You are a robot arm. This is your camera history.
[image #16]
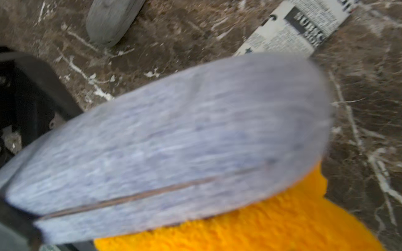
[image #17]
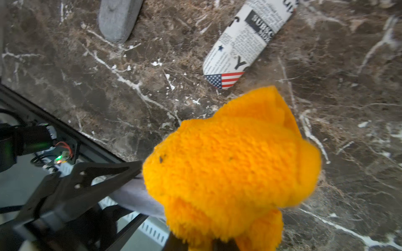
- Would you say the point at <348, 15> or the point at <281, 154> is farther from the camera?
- The point at <348, 15>.
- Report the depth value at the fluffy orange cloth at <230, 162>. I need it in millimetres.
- 65 millimetres.
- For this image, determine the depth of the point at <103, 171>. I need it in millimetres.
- 174 millimetres.
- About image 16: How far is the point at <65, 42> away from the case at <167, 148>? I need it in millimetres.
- 407 millimetres.
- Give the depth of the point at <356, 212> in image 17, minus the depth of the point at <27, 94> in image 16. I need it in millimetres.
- 98 millimetres.
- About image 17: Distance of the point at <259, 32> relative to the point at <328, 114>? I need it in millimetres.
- 154 millimetres.
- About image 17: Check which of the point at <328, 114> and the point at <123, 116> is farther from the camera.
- The point at <123, 116>.
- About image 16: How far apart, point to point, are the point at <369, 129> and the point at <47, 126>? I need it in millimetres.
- 296 millimetres.
